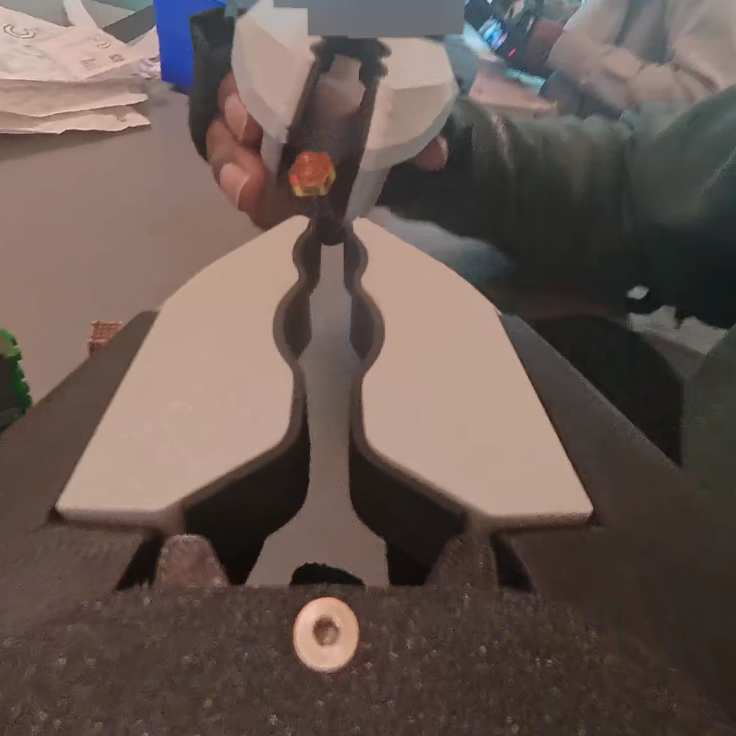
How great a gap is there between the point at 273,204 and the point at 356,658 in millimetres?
182

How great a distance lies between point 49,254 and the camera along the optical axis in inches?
12.79

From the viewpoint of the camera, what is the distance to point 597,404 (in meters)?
0.083

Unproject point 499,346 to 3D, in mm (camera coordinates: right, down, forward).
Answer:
(21, -5, 91)

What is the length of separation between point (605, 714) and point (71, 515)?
5.7cm

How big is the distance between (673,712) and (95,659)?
4.9 centimetres

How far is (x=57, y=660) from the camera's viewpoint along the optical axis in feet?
0.168

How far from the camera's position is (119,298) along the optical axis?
31.7cm

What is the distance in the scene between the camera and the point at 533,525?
0.069 metres

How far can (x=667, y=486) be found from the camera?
7.4 cm

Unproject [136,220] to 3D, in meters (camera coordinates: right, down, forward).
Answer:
(-0.169, -0.109, 0.367)

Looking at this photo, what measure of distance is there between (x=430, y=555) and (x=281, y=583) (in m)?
0.183

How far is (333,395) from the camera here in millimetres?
312

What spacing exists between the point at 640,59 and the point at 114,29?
2.370ft

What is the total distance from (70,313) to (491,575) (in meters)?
0.306

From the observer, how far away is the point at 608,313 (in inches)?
16.79

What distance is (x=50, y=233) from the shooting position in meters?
0.337

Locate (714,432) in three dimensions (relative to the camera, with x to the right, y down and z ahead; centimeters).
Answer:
(17.5, 2.8, 29.9)
